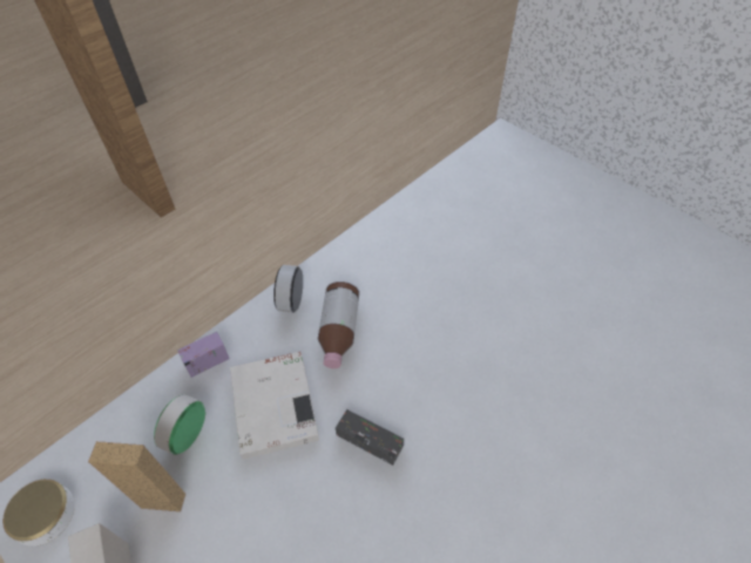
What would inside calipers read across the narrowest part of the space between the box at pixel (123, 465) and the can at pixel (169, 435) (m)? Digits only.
0.045

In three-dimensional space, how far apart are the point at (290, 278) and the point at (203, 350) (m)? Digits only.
0.187

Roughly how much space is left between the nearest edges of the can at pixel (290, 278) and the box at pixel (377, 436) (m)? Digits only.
0.212

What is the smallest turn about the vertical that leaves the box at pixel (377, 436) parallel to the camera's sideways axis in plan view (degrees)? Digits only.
29

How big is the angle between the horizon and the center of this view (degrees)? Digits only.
52

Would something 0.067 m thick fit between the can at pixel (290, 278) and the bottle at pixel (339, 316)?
no

